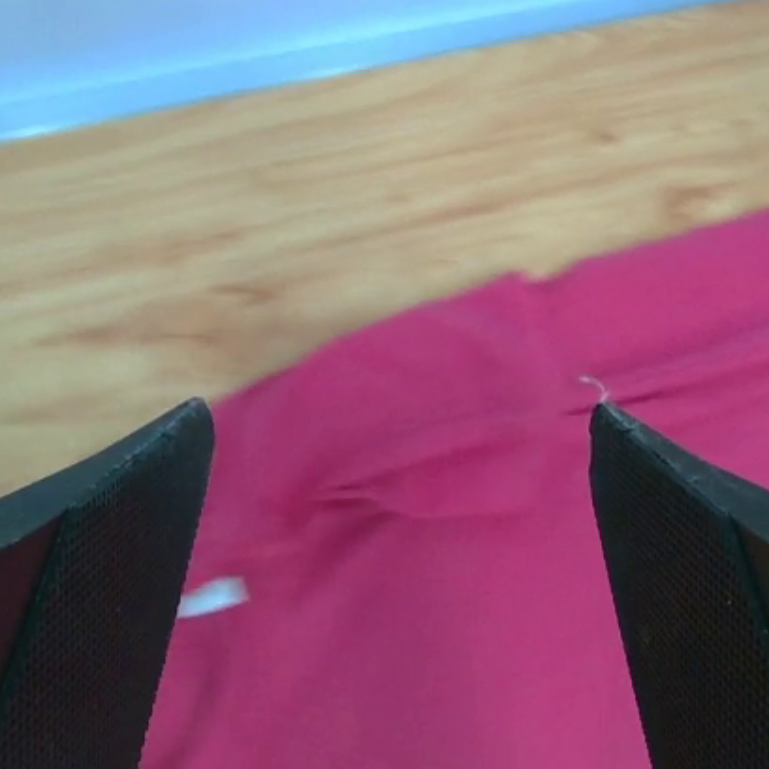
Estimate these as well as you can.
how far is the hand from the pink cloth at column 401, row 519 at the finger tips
I estimate 23.5 centimeters.
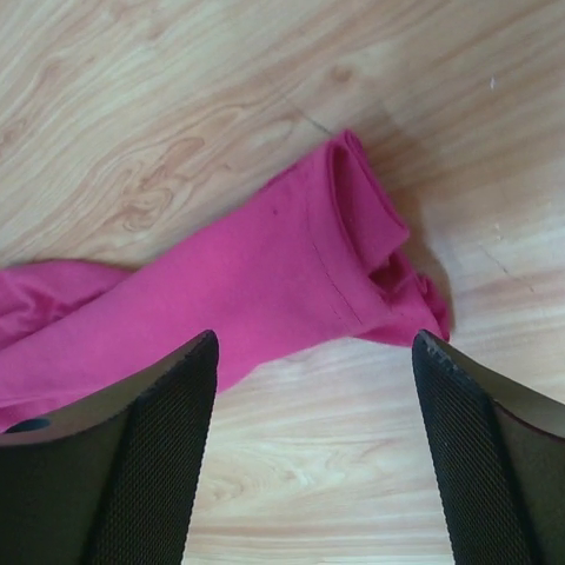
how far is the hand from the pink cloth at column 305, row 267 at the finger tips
I estimate 4.5 centimeters.
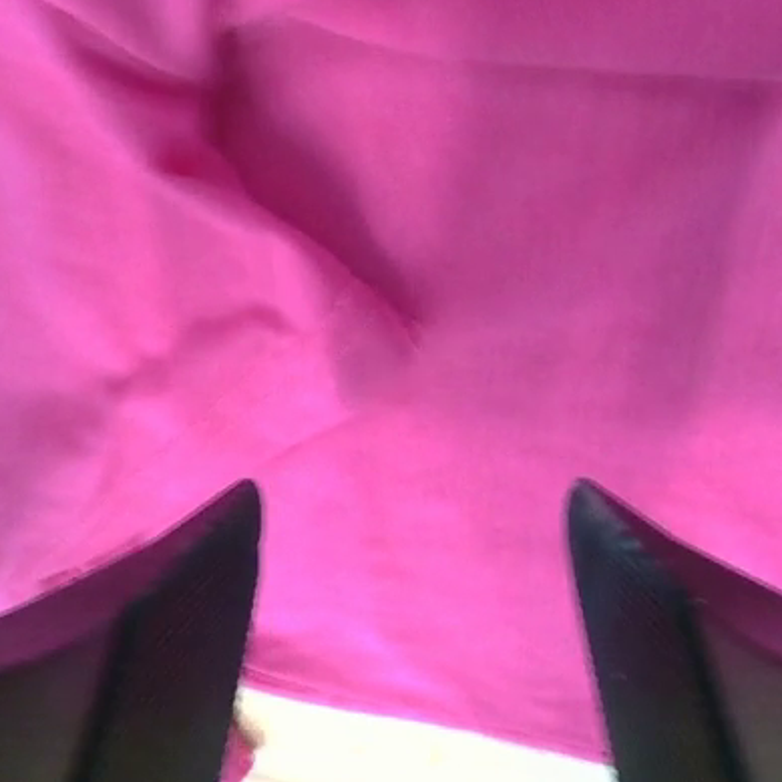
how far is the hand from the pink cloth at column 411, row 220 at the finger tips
I estimate 5.5 centimeters.
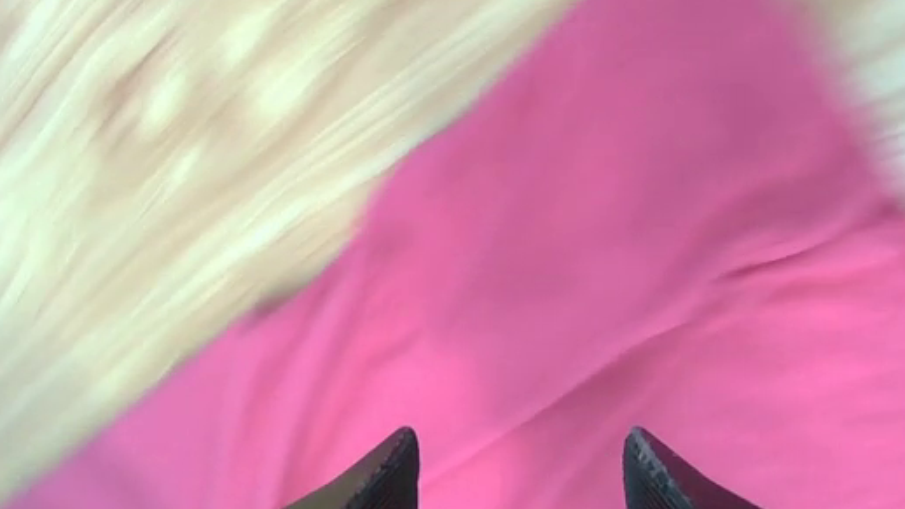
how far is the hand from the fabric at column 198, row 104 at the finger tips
I estimate 21.8 centimeters.
